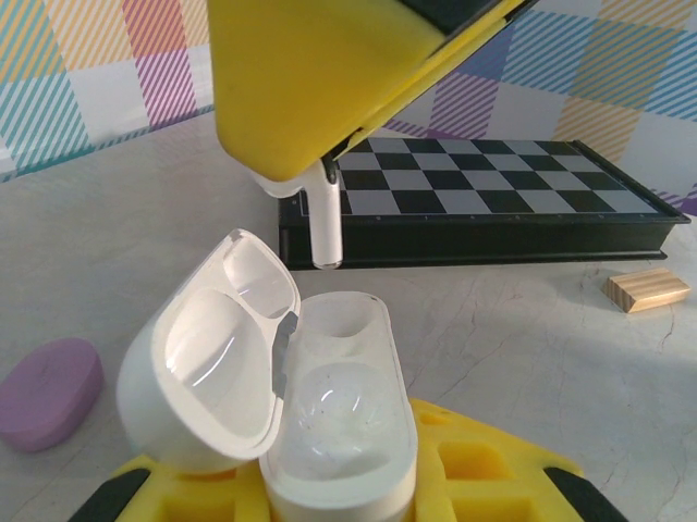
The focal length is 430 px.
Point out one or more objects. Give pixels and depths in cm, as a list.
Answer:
- small wooden block (649, 290): 33.4 cm
- white charging case (340, 420): 6.4 cm
- black chessboard (490, 212): 36.0 cm

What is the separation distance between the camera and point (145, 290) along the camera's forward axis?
31.6cm

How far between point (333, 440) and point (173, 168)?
474 millimetres

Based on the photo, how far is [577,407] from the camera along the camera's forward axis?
26.0cm

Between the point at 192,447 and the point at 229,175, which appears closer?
the point at 192,447

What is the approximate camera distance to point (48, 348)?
23.7 cm

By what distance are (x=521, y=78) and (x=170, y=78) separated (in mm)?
478

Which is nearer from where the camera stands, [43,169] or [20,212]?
[20,212]

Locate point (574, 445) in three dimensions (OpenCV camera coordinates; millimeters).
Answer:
(131, 104, 240)

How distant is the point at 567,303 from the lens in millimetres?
336

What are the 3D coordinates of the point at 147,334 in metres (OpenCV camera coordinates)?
(-0.024, 0.009, 0.053)

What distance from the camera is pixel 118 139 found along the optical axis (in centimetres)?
55.3

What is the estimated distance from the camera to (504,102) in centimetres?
59.1

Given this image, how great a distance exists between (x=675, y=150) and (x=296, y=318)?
0.614 metres

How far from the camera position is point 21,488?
20.3 cm

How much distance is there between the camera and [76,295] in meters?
0.308

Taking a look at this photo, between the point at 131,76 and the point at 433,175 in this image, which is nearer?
the point at 433,175

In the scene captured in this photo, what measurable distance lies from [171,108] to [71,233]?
1.017ft
